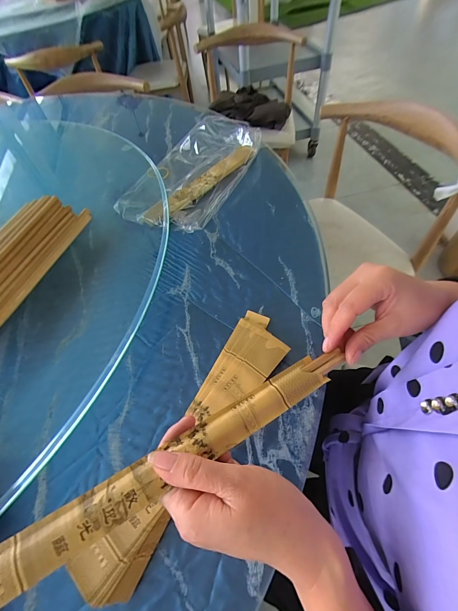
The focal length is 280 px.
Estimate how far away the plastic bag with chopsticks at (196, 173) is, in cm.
51.2
